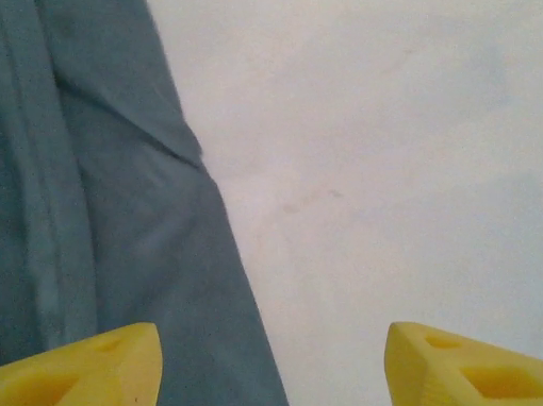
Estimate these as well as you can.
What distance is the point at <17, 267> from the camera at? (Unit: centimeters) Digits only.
19.4
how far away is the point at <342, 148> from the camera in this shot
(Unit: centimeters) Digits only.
30.4
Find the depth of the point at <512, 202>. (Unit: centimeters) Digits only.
38.9
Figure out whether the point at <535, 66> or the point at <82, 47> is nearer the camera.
point at <82, 47>
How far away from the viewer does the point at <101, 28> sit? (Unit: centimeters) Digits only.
22.8
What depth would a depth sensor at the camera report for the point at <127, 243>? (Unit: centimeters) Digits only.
22.4
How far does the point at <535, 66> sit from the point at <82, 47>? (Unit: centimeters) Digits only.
45.5
